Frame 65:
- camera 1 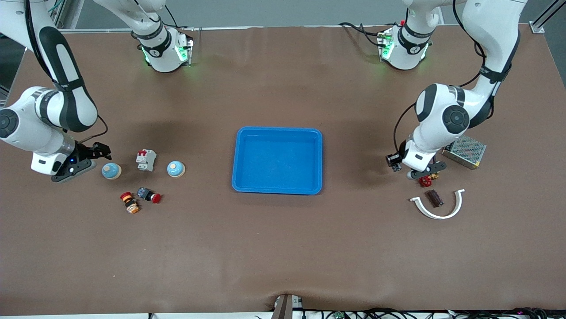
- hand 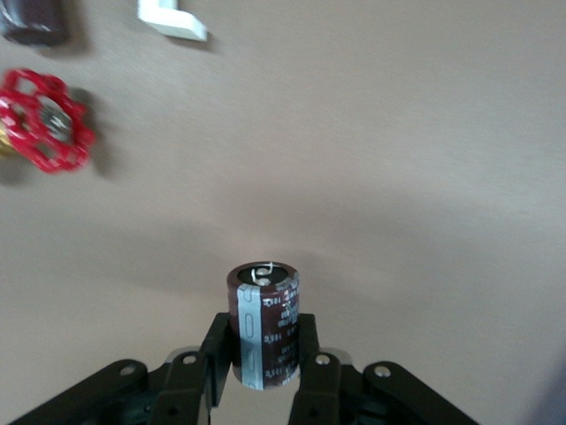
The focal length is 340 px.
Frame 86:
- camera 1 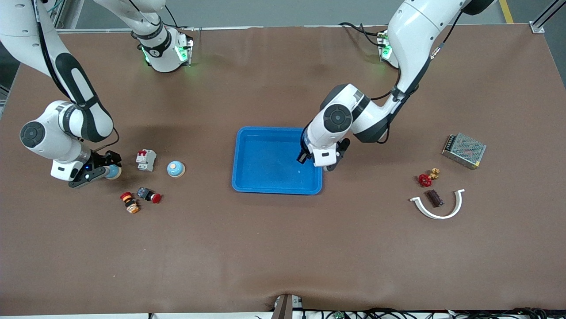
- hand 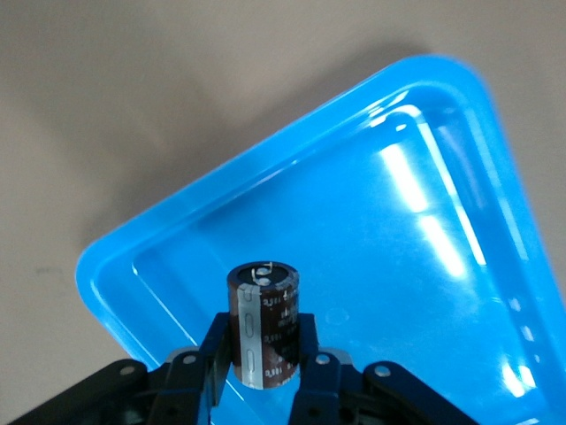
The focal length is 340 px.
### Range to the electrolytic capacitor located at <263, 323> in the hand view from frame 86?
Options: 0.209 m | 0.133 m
0.133 m

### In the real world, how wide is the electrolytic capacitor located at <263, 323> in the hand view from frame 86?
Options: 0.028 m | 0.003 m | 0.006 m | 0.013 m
0.028 m

